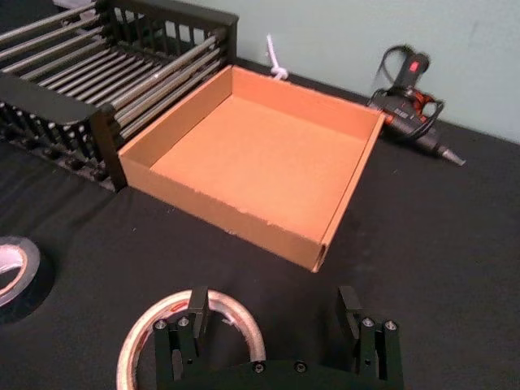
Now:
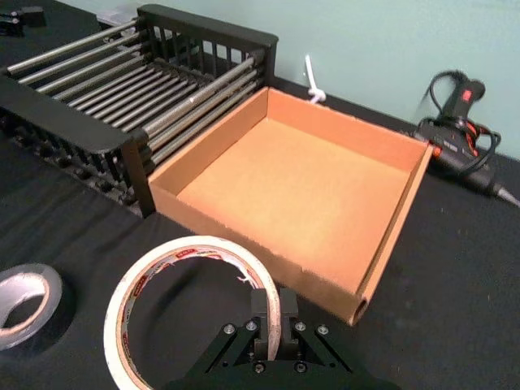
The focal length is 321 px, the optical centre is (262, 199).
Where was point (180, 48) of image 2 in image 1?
[143, 31]
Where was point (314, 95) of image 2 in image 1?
[276, 73]
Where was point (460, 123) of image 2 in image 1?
[408, 93]
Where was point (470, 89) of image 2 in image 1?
[417, 61]
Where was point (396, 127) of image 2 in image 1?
[353, 98]
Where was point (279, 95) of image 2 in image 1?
[243, 73]
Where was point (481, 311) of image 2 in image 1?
[428, 254]
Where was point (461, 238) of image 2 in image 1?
[412, 194]
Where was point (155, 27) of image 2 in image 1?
[116, 8]
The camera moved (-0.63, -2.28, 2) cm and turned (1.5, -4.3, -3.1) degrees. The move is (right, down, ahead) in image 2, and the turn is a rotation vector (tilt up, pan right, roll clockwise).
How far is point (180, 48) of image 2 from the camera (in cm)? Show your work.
Match in image 1: (143, 31)
Lens distortion: small
Without the rotation = (143, 31) rotated by (-1.5, 4.3, 3.1) degrees = (180, 40)
Disparity in y = 40 - 48 = -8 px, too small to triangulate
Depth ≈ 45.0 cm
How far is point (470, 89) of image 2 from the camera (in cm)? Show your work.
Match in image 1: (417, 61)
Lens distortion: small
Without the rotation = (417, 61) rotated by (-1.5, 4.3, 3.1) degrees = (453, 75)
Disparity in x = 453 - 470 = -17 px
Pixels from centre = 453 - 262 = 191 px
Depth = (focal length · move right - pixels from centre · move ahead) / disparity = (321 · (-0.63) - 191 · 2) / (-17) = (-202.23 - 382) / (-17) = -584.23 / (-17) = 34.4 cm
